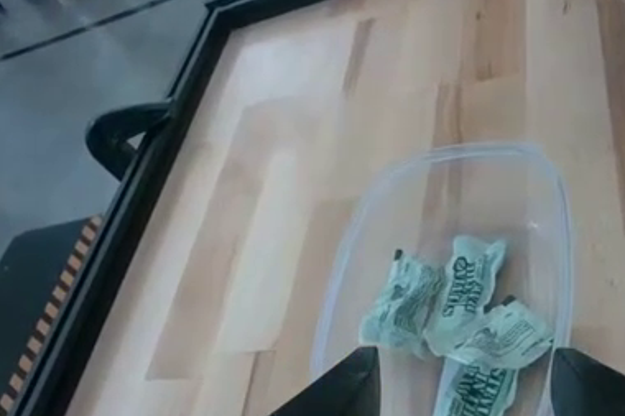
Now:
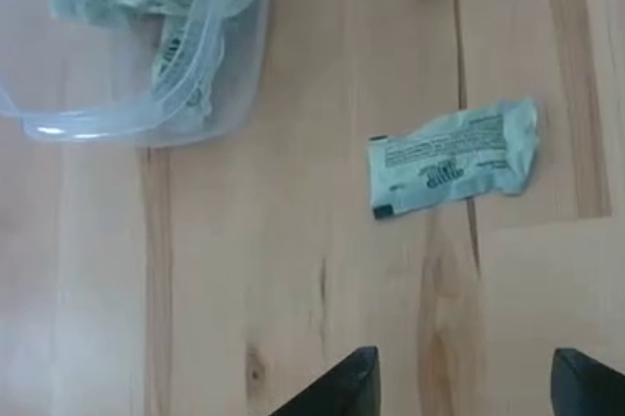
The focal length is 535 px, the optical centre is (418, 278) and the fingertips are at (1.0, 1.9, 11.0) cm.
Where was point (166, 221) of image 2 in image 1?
out of view
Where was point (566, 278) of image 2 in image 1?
out of view
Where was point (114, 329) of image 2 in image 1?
out of view
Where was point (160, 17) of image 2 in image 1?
[445, 351]
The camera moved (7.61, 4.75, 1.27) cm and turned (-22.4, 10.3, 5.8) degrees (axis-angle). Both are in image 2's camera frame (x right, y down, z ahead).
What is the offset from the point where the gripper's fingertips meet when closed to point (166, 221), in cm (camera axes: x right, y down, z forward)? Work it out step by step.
In image 1: out of view, so can't triangulate
Estimated depth ≈ 21.0 cm
Right of the camera = (x - centre x) · depth / focal length = (166 - 418) · 21.0 / 535 = -9.9 cm
Down from the camera = (y - centre y) · depth / focal length = (221 - 278) · 21.0 / 535 = -2.2 cm
Offset = (right, down, depth) - fingertips = (-9.9, -2.2, 21.0) - (1.0, 1.9, 11.0) = (-10.9, -4.1, 10.0) cm
Would closing now pinch that exact spot? no
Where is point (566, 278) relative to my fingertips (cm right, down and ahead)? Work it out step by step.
In image 1: out of view, so can't triangulate
Estimated depth ≈ 17.1 cm
Right of the camera = (x - centre x) · depth / focal length = (566 - 418) · 17.1 / 535 = 4.7 cm
Down from the camera = (y - centre y) · depth / focal length = (278 - 278) · 17.1 / 535 = 0.0 cm
Offset = (right, down, depth) - fingertips = (4.7, 0.0, 17.1) - (1.0, 1.9, 11.0) = (3.7, -1.9, 6.1) cm
Would closing now pinch that exact spot? no
